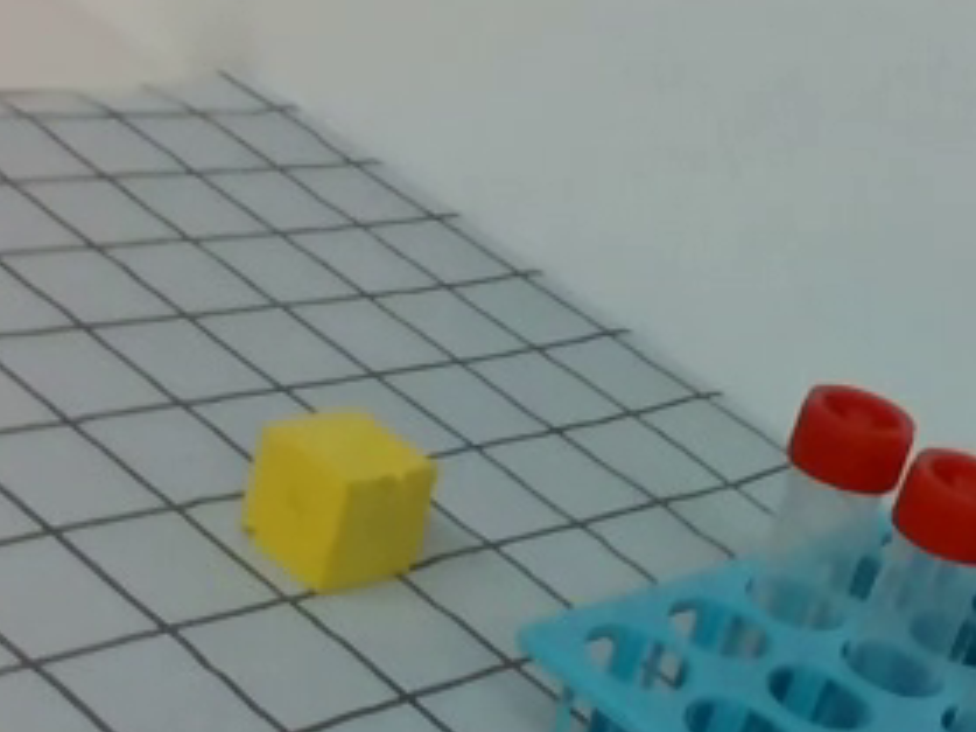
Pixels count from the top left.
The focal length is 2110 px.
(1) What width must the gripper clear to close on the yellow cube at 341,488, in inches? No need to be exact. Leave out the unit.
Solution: 2
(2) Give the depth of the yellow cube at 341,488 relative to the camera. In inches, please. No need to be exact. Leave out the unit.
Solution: 21
